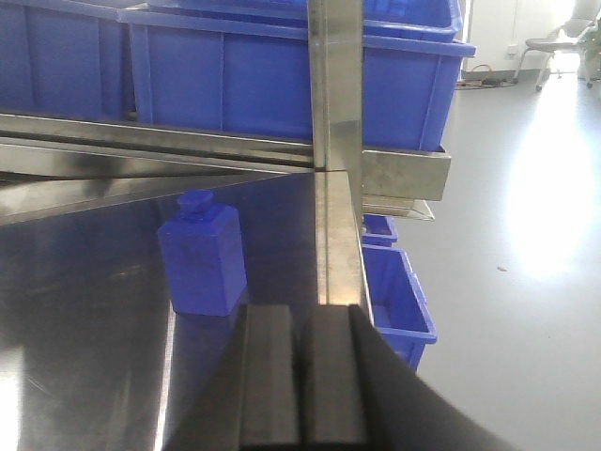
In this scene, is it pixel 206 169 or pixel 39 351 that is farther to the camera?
pixel 206 169

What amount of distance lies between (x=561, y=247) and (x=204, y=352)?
1857 mm

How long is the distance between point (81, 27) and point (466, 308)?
132.1cm

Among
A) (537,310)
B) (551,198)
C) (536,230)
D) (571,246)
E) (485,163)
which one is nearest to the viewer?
(537,310)

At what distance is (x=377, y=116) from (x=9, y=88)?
1.755ft

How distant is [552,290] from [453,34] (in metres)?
1.27

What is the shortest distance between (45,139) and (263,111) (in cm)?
29.9

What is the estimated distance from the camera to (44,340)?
12.53 inches

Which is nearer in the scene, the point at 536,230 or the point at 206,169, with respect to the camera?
the point at 206,169

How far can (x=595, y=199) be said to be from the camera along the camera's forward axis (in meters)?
2.17

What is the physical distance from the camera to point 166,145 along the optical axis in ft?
2.09

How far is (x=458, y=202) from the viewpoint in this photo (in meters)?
2.23

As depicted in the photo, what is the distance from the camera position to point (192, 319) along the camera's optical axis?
33.1cm

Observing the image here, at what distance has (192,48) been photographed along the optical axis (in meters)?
0.61

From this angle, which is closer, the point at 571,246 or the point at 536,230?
the point at 571,246

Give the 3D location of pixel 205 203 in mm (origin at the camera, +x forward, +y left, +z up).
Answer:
(324, 67, 6)

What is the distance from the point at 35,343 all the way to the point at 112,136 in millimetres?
379

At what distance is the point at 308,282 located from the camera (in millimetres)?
369

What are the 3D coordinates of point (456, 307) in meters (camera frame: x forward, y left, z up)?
(1.507, -0.504, -0.312)

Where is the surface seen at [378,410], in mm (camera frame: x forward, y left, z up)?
(76, -13, -32)

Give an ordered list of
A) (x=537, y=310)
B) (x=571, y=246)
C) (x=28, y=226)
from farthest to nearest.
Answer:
(x=571, y=246) → (x=537, y=310) → (x=28, y=226)

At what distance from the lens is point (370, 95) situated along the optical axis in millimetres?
628

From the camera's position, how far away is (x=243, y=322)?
105 millimetres
